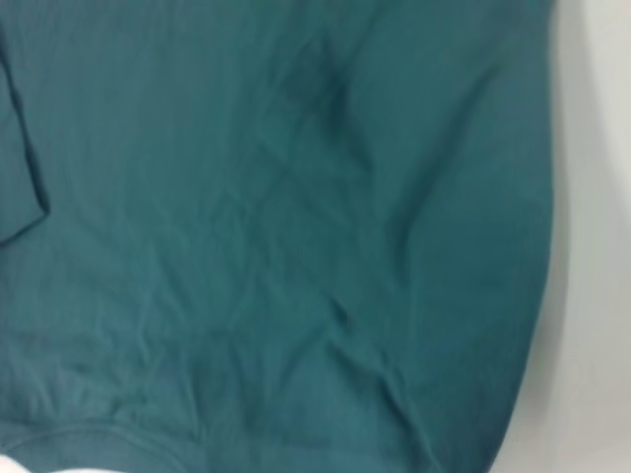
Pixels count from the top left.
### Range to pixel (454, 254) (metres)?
0.264 metres

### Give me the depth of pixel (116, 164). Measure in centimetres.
36.2 centimetres

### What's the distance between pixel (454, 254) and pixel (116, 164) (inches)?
8.4 inches

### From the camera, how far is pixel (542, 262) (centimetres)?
24.8 centimetres

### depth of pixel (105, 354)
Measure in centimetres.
35.9 centimetres

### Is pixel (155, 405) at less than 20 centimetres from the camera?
no

